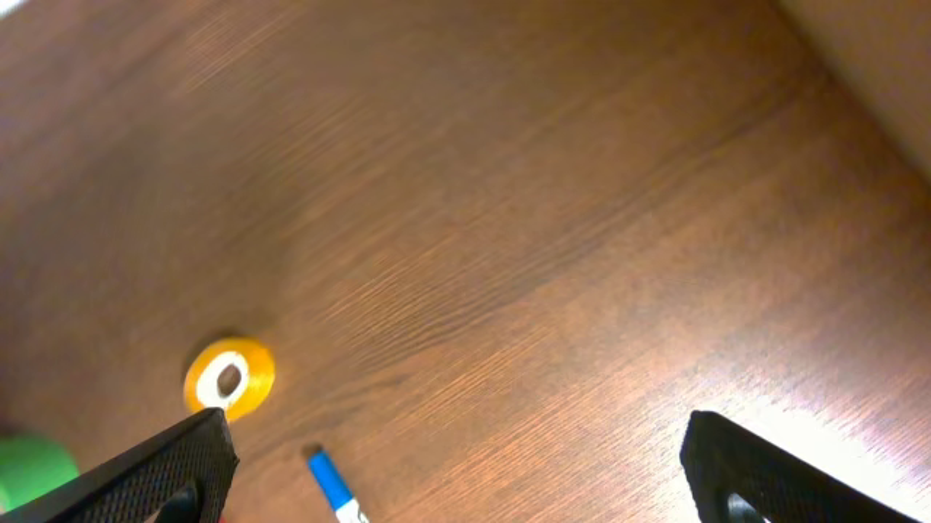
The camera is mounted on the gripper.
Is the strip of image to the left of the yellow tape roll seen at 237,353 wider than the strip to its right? No
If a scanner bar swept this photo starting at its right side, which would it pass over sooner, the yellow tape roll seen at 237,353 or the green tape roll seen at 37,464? The yellow tape roll
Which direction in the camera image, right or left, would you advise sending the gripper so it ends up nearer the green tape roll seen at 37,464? Left
